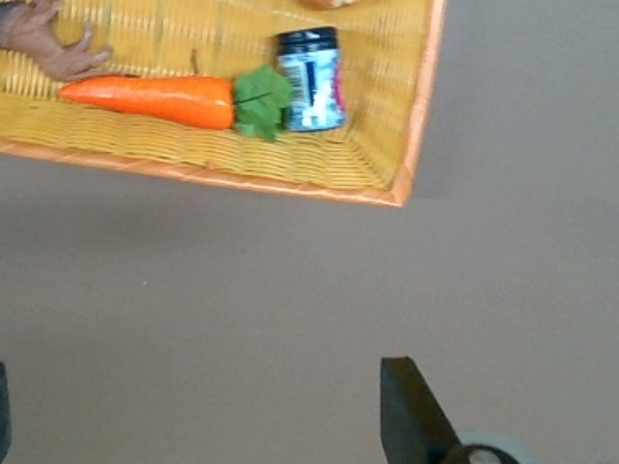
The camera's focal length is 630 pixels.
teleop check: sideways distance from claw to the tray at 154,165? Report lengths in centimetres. left: 5.1 cm
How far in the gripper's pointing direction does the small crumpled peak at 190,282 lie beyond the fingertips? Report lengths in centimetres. I can't find the small crumpled peak in this picture.
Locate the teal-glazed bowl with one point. I can't find the teal-glazed bowl in this picture.
